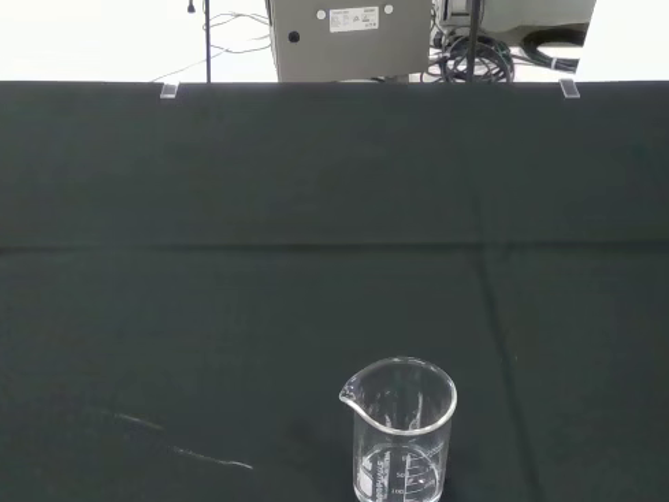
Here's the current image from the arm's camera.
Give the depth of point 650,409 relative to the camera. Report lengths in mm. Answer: 644 millimeters.
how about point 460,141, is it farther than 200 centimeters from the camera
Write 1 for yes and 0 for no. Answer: 0
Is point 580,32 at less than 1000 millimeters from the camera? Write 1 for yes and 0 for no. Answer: 0
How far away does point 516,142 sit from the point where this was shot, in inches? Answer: 37.6 inches.
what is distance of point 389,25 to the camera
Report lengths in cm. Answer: 194.2 centimeters.
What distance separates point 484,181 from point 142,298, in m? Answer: 0.380 meters.
